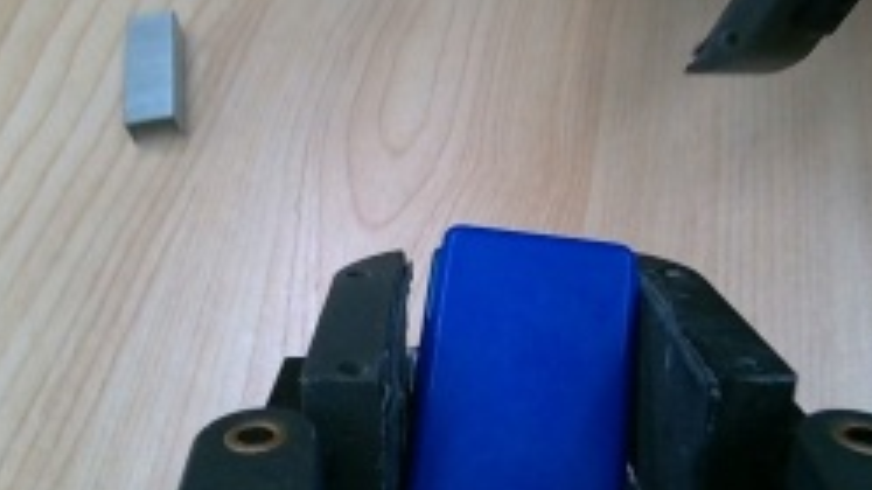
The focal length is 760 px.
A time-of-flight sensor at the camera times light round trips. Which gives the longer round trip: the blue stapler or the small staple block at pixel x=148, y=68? the small staple block
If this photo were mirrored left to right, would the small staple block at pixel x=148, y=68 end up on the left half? no
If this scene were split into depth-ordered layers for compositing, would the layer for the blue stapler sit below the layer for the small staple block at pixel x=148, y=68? no
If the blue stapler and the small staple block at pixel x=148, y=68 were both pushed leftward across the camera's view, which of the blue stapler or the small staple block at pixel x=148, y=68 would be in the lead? the small staple block
